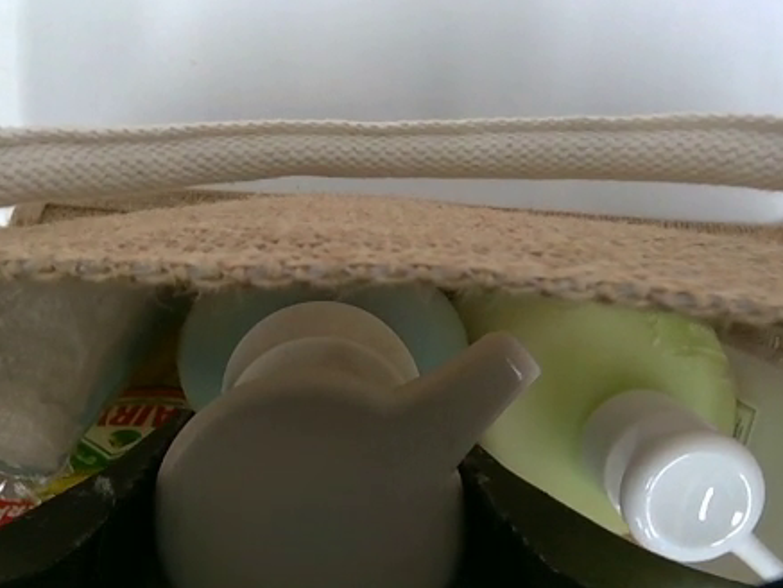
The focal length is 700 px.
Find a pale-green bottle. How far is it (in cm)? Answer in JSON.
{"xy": [588, 384], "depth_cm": 18.5}
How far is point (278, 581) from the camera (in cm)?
10.4
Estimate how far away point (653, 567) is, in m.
0.073
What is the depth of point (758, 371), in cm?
20.2
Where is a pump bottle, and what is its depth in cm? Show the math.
Position in the image: (291, 466)
Edge pixels: (195, 411), (460, 520)
Size in pixels = √((460 − 195)² + (520 − 411)²) = 287 px
Physical size ≈ 4.3 cm
Depth = focal length × physical size ÷ size in pixels = 700 × 4.3 ÷ 287 = 10.5 cm
